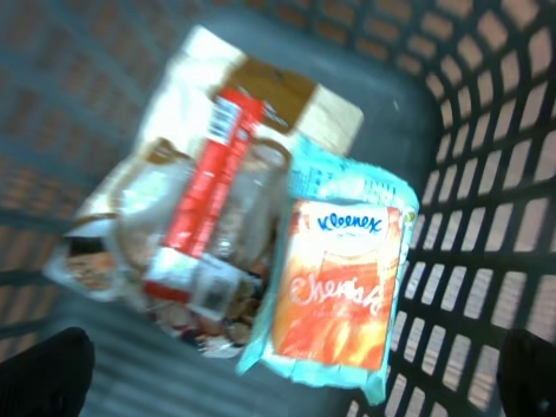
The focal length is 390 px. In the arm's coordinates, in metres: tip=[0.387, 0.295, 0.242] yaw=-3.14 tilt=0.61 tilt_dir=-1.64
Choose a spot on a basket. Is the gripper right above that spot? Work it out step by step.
Basket: at (507, 89)
Going straight down, the gripper lands at: (277, 314)
Offset right in the image ≈ 0.139 m
Offset up in the image ≈ 0.132 m
Image right, in the arm's axes = (cos(yaw), sin(yaw)) = (cos(-3.14), sin(-3.14)) = (-1.000, -0.002)
Image up, in the arm's axes = (-sin(yaw), cos(yaw)) = (0.002, -1.000)
Move = offset right * image right + offset up * image up = 0.139 * (-1.000, -0.002) + 0.132 * (0.002, -1.000) = (-0.139, -0.132) m
New position = tip + move = (0.387, 0.295) + (-0.139, -0.132) = (0.248, 0.163) m
Length of the move = sqrt((-0.139)^2 + (-0.132)^2) = 0.192 m
Lined up (within 0.02 m)? 0.192 >= 0.02, so no
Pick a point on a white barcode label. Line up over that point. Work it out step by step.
White barcode label: at (226, 111)
Going straight down, the gripper lands at: (277, 314)
Offset right in the image ≈ -0.040 m
Offset up in the image ≈ 0.138 m
Image right, in the arm's axes = (cos(yaw), sin(yaw)) = (cos(-3.14), sin(-3.14)) = (-1.000, -0.002)
Image up, in the arm's axes = (-sin(yaw), cos(yaw)) = (0.002, -1.000)
Move = offset right * image right + offset up * image up = -0.040 * (-1.000, -0.002) + 0.138 * (0.002, -1.000) = (0.040, -0.138) m
New position = tip + move = (0.387, 0.295) + (0.040, -0.138) = (0.427, 0.157) m
Length of the move = sqrt(0.040^2 + (-0.138)^2) = 0.144 m
Lined up before the move (within 0.02 m)? 0.144 >= 0.02, so no
